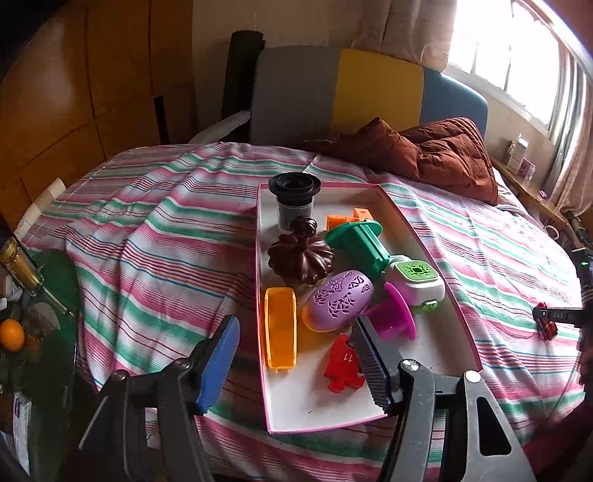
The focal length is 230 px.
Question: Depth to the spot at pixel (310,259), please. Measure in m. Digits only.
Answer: 0.204

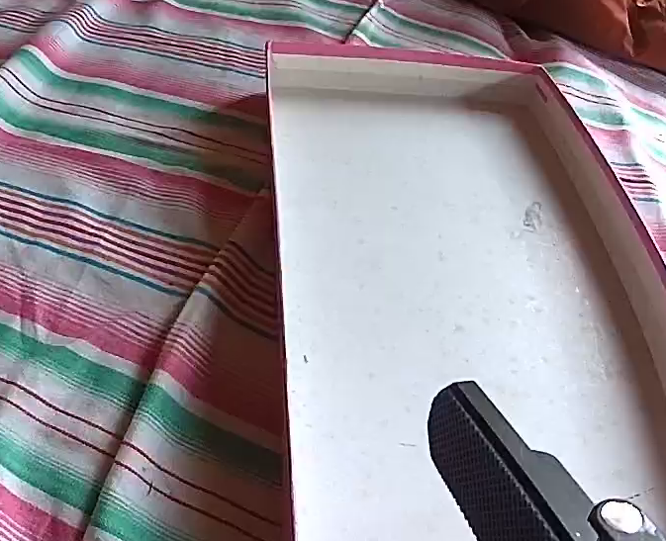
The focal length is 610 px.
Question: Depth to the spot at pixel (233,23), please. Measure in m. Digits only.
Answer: 0.412

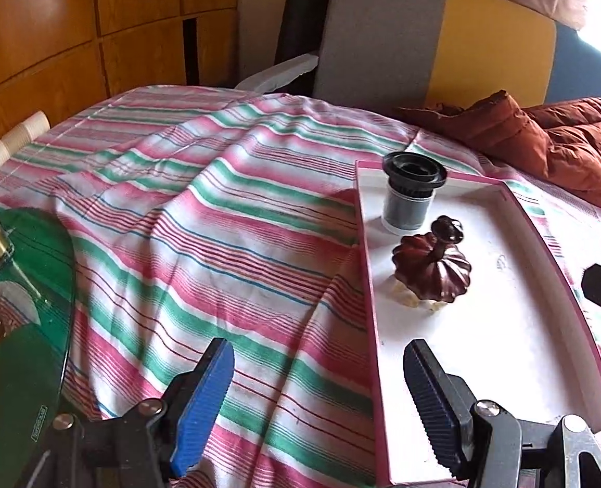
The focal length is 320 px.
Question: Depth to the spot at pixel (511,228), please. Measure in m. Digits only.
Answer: 0.298

